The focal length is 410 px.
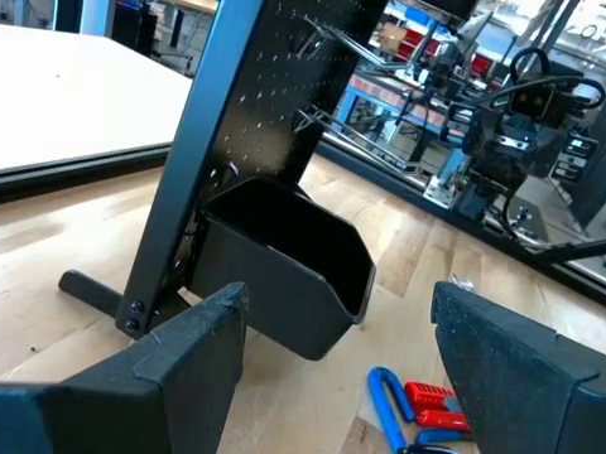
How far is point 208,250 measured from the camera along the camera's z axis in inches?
9.34

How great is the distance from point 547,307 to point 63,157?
0.620 meters

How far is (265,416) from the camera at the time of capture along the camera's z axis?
0.252 metres

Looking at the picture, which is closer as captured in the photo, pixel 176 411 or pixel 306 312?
pixel 176 411

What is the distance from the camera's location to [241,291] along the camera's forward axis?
99mm

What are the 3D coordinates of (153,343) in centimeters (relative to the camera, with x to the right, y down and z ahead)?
(-2.5, 2.0, 6.9)

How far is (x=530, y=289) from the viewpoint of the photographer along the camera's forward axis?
0.578 meters

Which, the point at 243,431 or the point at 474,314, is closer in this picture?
the point at 474,314

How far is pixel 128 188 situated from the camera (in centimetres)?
42.0

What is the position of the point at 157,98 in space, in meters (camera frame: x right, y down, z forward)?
(-0.254, -0.223, 0.716)

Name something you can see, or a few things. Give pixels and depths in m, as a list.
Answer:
- black bin (287, 270): 0.223 m

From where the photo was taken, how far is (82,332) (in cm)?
25.7

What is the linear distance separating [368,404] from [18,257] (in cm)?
27.0

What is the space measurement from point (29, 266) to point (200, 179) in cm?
17.5

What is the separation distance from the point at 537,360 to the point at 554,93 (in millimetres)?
556

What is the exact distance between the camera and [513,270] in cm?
61.8

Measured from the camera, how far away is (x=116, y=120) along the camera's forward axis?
1.867 ft

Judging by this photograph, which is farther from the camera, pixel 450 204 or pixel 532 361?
pixel 450 204
